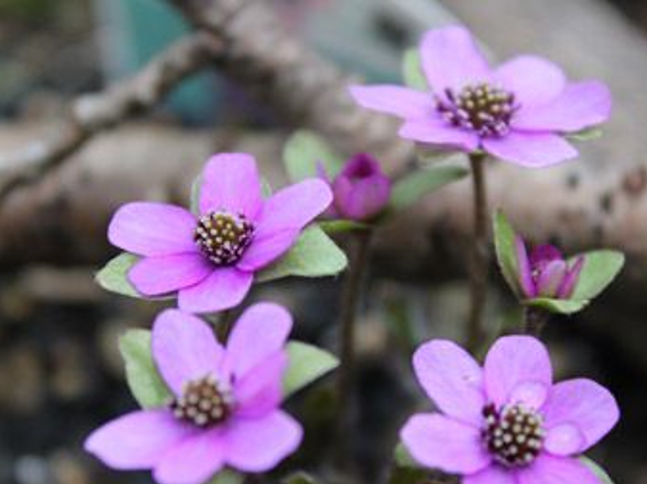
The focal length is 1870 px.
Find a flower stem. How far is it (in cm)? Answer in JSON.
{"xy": [349, 343], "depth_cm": 19.5}
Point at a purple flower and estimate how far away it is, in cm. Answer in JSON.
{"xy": [490, 102], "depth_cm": 17.8}
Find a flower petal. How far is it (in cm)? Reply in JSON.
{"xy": [567, 110], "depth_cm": 17.7}
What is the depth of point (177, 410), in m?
0.156
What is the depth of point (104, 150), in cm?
23.9
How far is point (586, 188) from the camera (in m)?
0.212
